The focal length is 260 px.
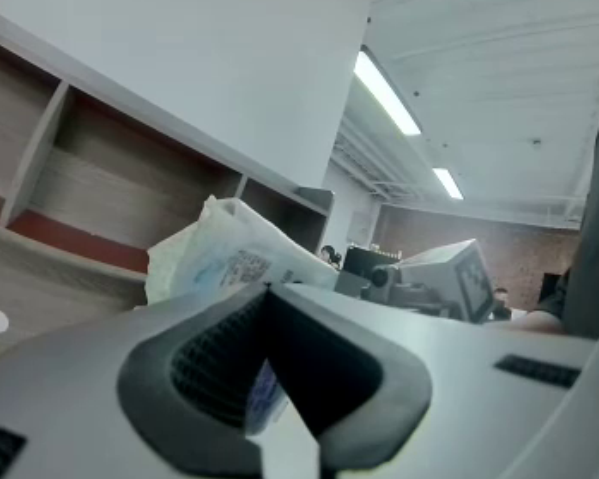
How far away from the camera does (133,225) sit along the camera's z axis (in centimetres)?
43.6

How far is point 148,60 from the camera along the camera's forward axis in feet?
1.17

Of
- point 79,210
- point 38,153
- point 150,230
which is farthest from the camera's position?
point 150,230

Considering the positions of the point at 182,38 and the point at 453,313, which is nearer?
the point at 453,313

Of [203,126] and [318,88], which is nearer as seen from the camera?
[203,126]

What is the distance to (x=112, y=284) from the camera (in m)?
0.44

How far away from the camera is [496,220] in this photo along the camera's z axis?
421.5 centimetres

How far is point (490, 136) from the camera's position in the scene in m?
2.54

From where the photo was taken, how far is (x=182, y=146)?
36.9 cm

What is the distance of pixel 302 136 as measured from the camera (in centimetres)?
68.1

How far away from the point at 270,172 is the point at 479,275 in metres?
0.51

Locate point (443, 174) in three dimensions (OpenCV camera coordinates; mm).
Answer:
(1860, -741, 3080)

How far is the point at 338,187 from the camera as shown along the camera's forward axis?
4.62 meters

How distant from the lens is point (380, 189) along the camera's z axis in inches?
190.56

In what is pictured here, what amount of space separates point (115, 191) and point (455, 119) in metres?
3.16

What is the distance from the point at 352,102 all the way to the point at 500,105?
5.166 feet

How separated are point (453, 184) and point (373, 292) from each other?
12.187ft

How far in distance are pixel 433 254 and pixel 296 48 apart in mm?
649

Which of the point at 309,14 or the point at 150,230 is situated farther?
the point at 309,14

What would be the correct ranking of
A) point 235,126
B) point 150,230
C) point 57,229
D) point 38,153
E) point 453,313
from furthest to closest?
point 235,126 → point 150,230 → point 57,229 → point 38,153 → point 453,313

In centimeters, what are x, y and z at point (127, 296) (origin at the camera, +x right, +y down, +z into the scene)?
(-33.2, 13.0, 46.6)

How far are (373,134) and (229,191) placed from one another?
339.7 centimetres

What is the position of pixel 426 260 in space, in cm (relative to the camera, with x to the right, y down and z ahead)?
(11.2, 2.2, 22.9)
